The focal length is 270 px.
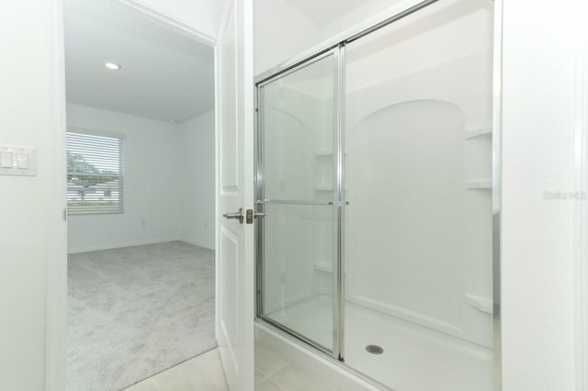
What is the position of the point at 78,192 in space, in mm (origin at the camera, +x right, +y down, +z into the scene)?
(-3717, -55, 4691)

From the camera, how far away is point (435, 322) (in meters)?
1.91

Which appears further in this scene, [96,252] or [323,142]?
[96,252]

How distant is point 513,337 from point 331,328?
3.49 feet

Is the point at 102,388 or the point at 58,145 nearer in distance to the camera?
the point at 58,145

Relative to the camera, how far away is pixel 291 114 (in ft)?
7.23

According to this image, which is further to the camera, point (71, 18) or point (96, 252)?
point (96, 252)

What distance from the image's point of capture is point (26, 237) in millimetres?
1110

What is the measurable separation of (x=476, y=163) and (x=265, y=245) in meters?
1.58

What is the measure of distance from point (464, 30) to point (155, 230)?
5.76m

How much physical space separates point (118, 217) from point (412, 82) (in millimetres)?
5339

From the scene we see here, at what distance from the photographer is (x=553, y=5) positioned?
0.79 metres

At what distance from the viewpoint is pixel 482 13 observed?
169 centimetres

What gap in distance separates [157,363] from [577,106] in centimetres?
230

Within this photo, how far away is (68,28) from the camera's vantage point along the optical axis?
2.47m

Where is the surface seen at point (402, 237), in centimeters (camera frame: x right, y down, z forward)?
(86, 33, 215)

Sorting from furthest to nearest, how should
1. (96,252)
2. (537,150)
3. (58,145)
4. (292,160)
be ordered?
(96,252)
(292,160)
(58,145)
(537,150)

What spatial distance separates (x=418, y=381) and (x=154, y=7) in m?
2.54

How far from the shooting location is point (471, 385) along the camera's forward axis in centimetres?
148

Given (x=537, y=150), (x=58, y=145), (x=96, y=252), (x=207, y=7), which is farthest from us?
(x=96, y=252)

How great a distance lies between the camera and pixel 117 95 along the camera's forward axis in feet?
13.6

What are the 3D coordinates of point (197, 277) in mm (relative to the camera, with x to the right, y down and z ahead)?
(-1200, 1028, 3398)

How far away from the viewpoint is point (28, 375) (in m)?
1.12
